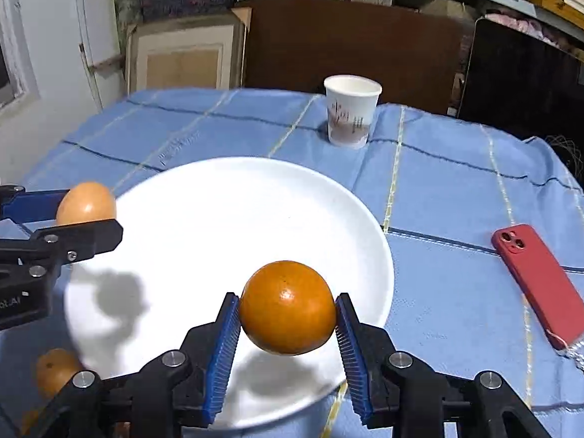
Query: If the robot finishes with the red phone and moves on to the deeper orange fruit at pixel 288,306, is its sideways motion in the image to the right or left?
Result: Left.
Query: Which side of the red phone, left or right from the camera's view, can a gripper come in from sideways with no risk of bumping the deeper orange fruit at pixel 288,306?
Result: Right.
